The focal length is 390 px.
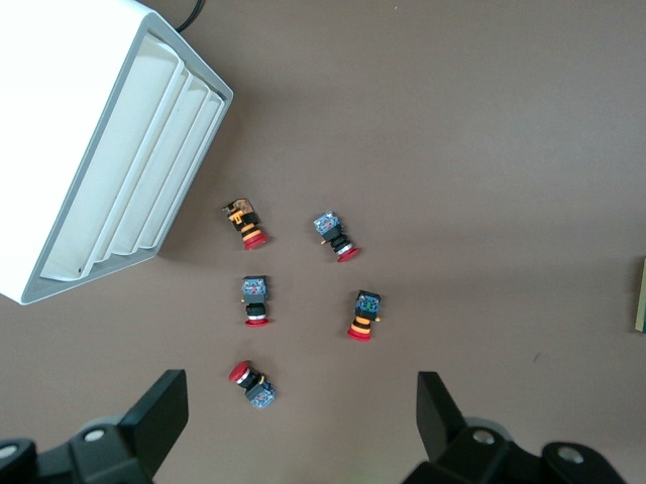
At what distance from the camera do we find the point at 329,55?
585mm

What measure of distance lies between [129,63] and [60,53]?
0.054 metres

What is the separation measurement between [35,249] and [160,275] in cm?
29.1

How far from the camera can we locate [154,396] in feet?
0.421

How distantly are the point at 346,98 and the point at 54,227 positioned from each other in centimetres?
42.4

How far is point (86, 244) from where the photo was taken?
1.364 feet

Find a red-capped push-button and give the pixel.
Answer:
(253, 383)

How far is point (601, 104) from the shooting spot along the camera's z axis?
0.595m

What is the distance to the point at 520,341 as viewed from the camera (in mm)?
650

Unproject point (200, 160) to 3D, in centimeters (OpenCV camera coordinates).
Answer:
(-19.4, -13.2, 60.3)

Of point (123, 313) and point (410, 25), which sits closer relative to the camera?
point (410, 25)

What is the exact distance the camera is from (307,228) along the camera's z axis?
62.3cm

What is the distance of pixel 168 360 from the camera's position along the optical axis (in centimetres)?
65.6

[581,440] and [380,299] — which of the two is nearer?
[380,299]

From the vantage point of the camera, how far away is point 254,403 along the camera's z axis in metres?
0.637

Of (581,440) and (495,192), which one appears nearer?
(495,192)

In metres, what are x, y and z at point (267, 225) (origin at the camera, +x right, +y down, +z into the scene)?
(-0.092, -0.033, 0.623)

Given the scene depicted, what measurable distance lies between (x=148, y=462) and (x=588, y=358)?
2.425 ft
